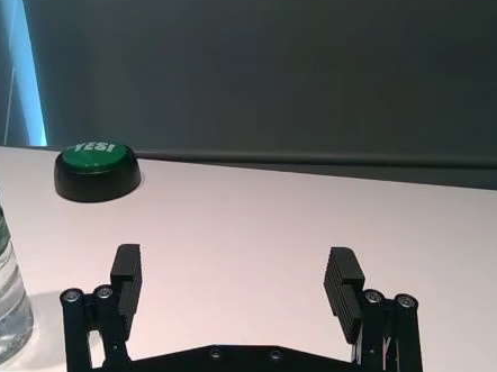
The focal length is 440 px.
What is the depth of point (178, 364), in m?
0.111
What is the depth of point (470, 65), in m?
0.921
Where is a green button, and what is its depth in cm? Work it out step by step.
Location: (91, 156)
Opposite edges: (62, 156), (124, 156)
Size in the image = 124 - 62 = 62 px
Real size ~ 6.1 cm
Distance from the camera = focal length * real size / size in the image = 440 * 6.1 / 62 = 43.3 cm
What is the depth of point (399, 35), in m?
0.902
